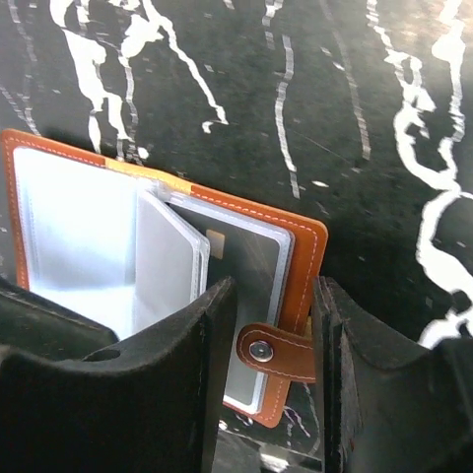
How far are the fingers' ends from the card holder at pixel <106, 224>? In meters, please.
0.084 m
